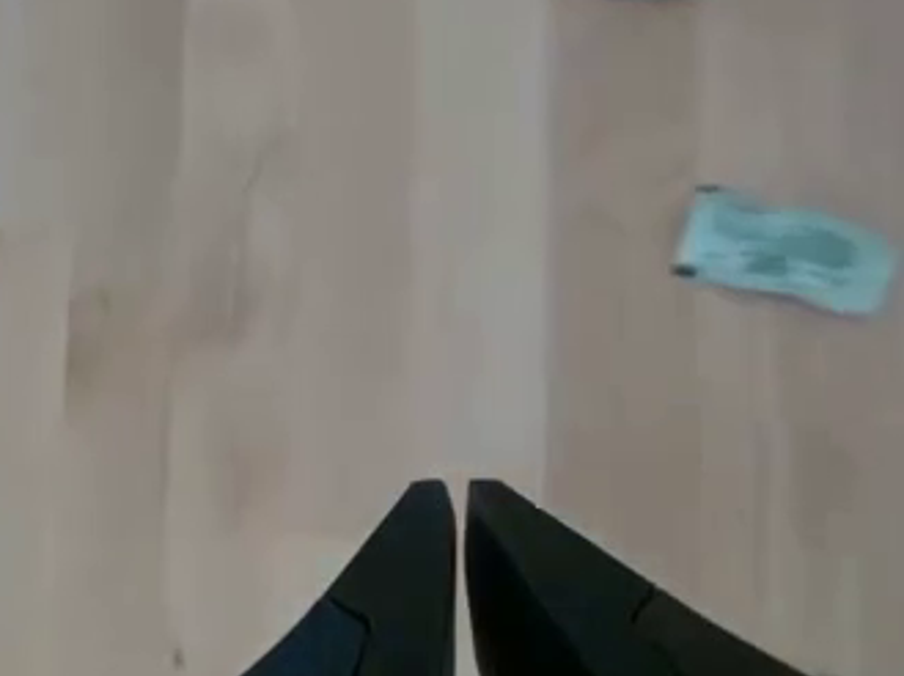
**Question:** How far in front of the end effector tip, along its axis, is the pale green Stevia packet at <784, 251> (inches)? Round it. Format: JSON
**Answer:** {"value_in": 7}

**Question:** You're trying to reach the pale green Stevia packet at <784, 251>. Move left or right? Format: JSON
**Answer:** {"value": "right"}

